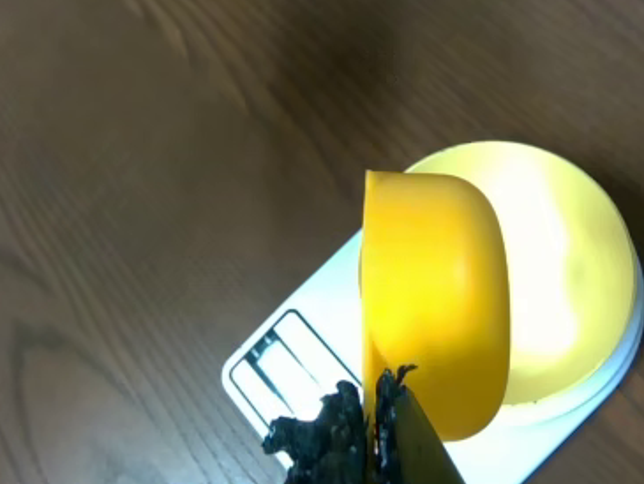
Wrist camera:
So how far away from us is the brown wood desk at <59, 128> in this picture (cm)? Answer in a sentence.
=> It's roughly 44.1 cm from the lens.
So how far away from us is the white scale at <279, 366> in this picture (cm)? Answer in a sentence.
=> It's roughly 32.5 cm from the lens.
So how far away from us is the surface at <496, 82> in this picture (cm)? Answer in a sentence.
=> It's roughly 36.2 cm from the lens.
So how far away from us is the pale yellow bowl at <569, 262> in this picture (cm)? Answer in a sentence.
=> It's roughly 26.8 cm from the lens.
